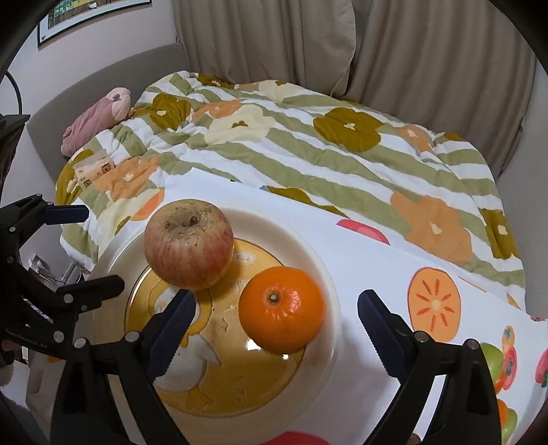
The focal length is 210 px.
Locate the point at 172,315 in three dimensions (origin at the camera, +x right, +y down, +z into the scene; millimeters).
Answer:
(-47, 38, 85)

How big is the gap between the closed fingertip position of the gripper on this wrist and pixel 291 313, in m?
0.018

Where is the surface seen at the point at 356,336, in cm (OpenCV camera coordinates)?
(6.8, 8.6, 15.1)

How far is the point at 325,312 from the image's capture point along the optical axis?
130 millimetres

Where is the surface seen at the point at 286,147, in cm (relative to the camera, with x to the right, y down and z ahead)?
(3.8, -26.5, 60.7)

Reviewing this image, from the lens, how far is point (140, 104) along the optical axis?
2.452 feet

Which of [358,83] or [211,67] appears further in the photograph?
[211,67]

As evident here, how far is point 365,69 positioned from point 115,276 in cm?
114.6

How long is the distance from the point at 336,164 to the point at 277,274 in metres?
0.530

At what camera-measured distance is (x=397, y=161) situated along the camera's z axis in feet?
1.776

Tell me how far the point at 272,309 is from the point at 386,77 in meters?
1.158

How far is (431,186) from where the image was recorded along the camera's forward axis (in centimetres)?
49.8

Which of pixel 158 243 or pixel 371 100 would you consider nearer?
pixel 158 243

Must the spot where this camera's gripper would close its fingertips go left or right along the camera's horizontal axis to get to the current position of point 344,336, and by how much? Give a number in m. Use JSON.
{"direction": "right", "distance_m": 0.057}

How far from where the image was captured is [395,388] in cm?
11.9

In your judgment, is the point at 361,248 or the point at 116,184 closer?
the point at 361,248

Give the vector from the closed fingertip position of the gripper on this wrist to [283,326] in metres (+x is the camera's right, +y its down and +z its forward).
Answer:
(0.004, 0.018, -0.014)

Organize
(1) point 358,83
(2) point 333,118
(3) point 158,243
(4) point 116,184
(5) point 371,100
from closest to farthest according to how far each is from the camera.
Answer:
(3) point 158,243 < (4) point 116,184 < (2) point 333,118 < (1) point 358,83 < (5) point 371,100

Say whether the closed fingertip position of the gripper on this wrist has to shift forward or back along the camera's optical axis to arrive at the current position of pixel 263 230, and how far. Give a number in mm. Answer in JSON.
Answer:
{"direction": "forward", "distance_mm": 52}

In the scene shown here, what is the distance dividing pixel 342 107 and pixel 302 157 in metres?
0.371

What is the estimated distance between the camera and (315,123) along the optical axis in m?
0.692

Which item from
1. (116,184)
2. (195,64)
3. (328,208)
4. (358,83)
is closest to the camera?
(328,208)

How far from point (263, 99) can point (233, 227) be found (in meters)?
0.930

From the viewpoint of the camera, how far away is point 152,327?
0.239 feet

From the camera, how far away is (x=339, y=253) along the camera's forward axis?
0.199m

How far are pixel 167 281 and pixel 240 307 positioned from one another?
0.055 metres

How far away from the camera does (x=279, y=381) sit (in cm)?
12.6
